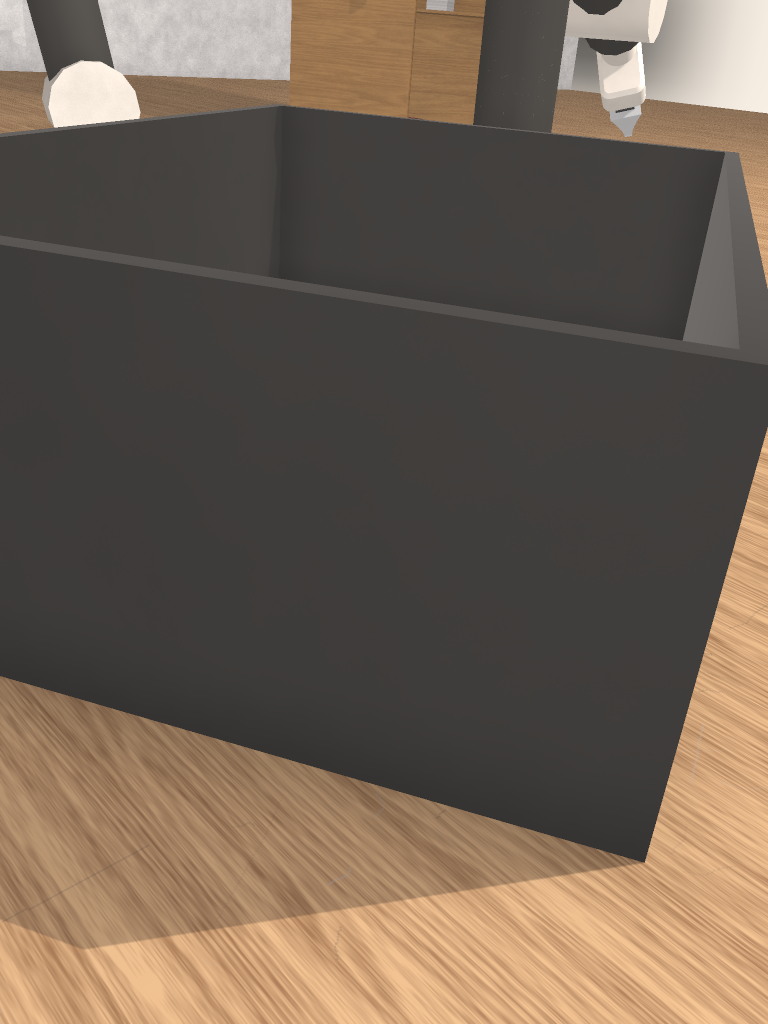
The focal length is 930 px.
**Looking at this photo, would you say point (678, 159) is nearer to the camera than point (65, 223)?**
no

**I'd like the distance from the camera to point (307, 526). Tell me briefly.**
Point (307, 526) lies at roughly 29.0 centimeters from the camera.

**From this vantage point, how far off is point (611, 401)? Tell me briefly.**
The z-distance from the camera to point (611, 401) is 24.4 centimeters.

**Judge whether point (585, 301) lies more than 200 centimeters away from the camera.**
no

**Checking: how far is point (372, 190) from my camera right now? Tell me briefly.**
From the viewpoint of this photo, point (372, 190) is 83.2 centimeters away.

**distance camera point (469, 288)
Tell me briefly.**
The depth of point (469, 288) is 84.2 centimeters.

